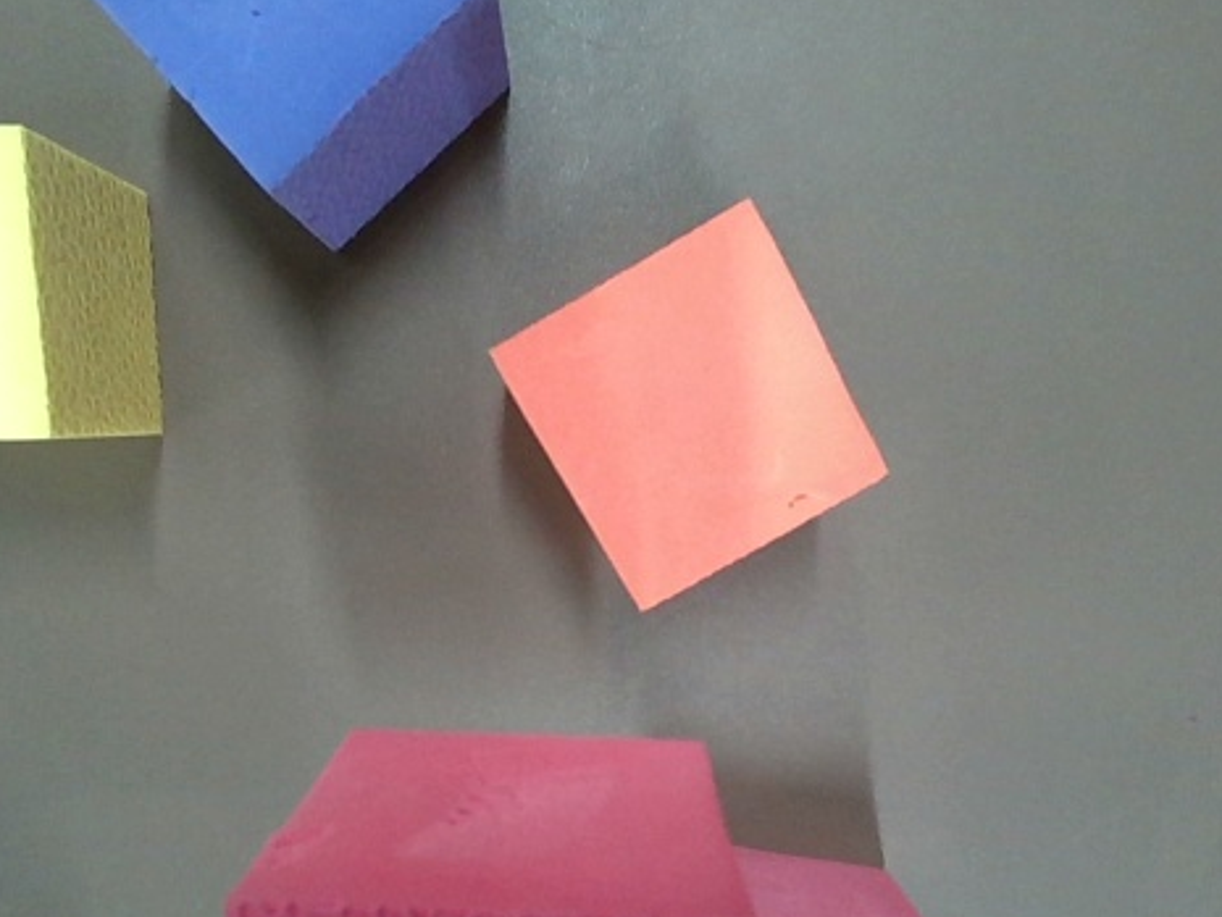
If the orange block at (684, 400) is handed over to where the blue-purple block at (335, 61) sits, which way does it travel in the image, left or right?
left
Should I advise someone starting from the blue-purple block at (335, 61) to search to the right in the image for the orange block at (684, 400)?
yes
